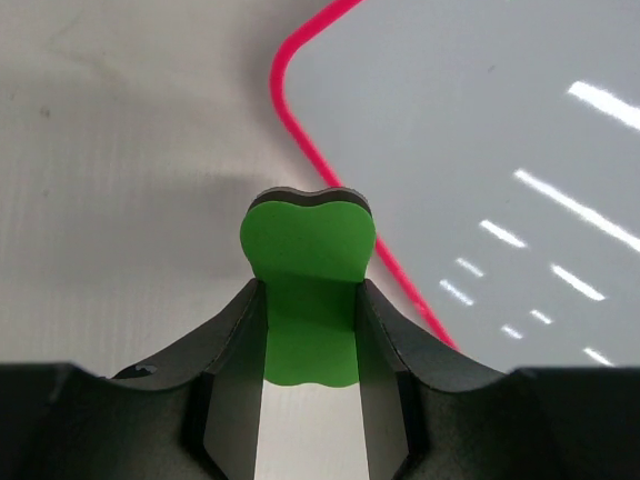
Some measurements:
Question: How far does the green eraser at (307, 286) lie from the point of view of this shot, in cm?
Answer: 14 cm

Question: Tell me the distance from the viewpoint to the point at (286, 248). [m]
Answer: 0.13 m

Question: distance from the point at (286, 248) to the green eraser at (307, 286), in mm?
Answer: 15 mm

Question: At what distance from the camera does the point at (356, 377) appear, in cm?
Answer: 15 cm

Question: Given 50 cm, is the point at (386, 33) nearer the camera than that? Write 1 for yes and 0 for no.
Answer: 1

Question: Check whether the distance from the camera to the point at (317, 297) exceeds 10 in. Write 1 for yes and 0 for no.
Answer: 0

